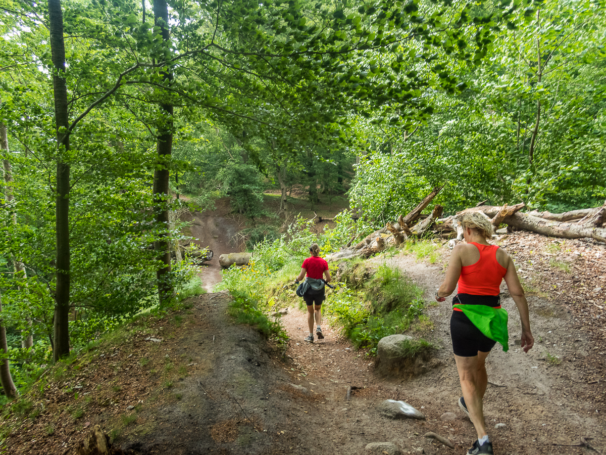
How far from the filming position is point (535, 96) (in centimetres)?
751

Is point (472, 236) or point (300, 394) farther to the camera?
point (300, 394)

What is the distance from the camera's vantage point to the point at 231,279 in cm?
1322

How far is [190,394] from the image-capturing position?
3.50 metres

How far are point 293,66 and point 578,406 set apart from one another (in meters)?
4.91

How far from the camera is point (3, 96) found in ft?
19.2

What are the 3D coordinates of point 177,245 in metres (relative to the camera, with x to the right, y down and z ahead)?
(-2.78, 0.41, 6.67)

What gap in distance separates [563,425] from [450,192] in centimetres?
900

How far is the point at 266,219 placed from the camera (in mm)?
26641

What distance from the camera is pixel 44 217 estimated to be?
5605 mm

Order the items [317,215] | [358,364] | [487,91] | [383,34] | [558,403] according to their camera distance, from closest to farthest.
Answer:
[383,34]
[558,403]
[358,364]
[487,91]
[317,215]

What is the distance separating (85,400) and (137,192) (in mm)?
3587

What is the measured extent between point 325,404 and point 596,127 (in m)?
10.6

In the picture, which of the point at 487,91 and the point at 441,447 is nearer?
the point at 441,447

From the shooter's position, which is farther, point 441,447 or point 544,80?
point 544,80

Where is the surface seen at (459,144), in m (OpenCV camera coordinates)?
(5.80, -3.05, 11.16)

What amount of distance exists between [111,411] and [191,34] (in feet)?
14.2

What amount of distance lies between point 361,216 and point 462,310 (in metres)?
10.3

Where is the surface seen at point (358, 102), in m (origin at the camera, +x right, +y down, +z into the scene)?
(0.62, -1.39, 3.35)

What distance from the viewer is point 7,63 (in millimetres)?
7164

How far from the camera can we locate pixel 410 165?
11.2 m

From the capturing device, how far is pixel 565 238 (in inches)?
263

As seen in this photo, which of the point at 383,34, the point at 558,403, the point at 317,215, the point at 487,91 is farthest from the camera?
the point at 317,215
